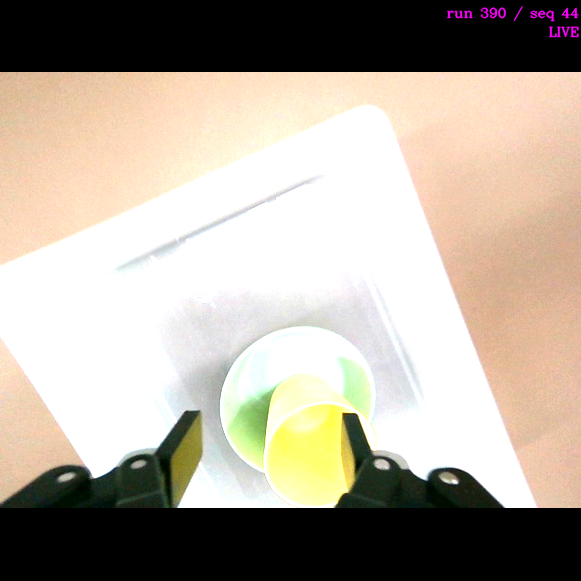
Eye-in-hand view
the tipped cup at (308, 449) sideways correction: right by 2.3 centimeters
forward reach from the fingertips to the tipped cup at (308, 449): 11.8 centimeters
